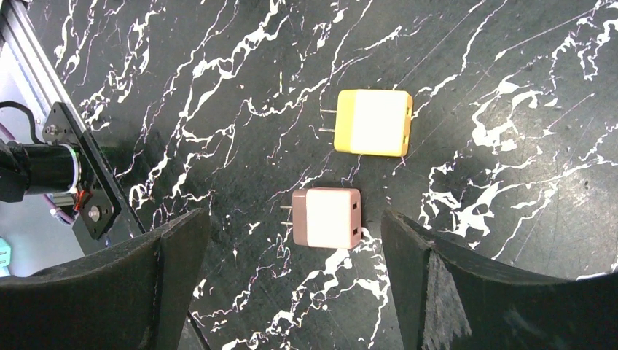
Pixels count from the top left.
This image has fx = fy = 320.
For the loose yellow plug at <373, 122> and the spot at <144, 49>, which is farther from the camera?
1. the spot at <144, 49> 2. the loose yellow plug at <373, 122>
1. the spot at <144, 49>
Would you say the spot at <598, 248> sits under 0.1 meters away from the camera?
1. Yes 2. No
2. No
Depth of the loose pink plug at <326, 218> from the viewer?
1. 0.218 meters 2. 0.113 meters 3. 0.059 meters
1. 0.218 meters
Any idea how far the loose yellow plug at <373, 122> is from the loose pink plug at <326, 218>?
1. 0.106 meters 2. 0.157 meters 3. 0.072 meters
3. 0.072 meters
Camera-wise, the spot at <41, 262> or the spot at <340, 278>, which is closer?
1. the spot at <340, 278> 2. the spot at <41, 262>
1. the spot at <340, 278>
